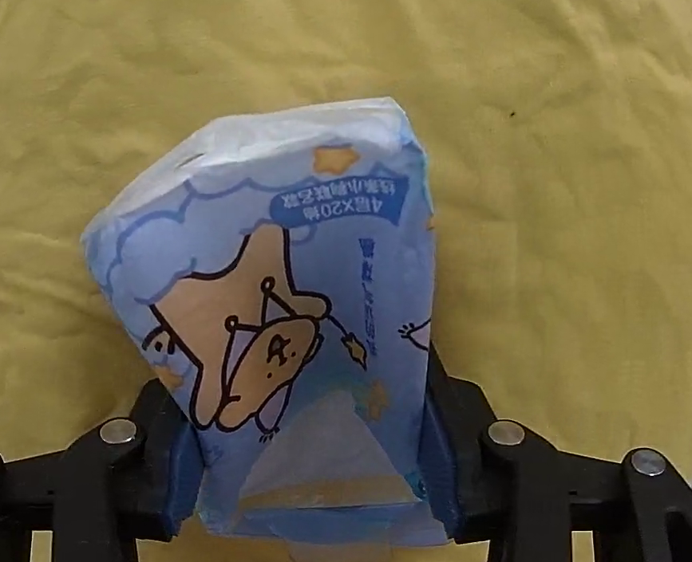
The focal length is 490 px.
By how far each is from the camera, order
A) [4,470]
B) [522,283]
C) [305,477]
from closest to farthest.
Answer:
[4,470], [305,477], [522,283]

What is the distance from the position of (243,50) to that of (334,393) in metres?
0.081

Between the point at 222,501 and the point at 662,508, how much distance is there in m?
0.085

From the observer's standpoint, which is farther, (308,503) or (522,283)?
(522,283)

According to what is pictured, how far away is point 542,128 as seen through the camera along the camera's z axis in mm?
110

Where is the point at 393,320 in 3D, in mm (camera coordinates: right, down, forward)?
(8, 7, 85)

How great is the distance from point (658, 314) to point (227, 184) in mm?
123

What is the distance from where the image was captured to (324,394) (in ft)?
0.291

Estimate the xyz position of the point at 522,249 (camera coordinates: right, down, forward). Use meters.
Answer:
(0.044, -0.007, 0.116)

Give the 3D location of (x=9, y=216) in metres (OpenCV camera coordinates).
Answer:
(-0.094, -0.015, 0.114)

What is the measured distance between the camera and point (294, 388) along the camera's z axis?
0.087m

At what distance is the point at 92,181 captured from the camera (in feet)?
0.371

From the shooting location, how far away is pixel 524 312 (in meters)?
0.119

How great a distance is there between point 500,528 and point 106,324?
0.105 metres

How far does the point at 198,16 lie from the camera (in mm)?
105

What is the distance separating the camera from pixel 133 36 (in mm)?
106

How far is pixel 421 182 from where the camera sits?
0.076 meters

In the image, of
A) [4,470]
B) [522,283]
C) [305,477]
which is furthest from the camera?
[522,283]

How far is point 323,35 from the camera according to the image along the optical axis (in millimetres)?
105

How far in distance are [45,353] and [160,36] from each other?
3.66 inches

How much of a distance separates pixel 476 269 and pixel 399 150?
0.174ft

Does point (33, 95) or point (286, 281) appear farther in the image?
point (33, 95)
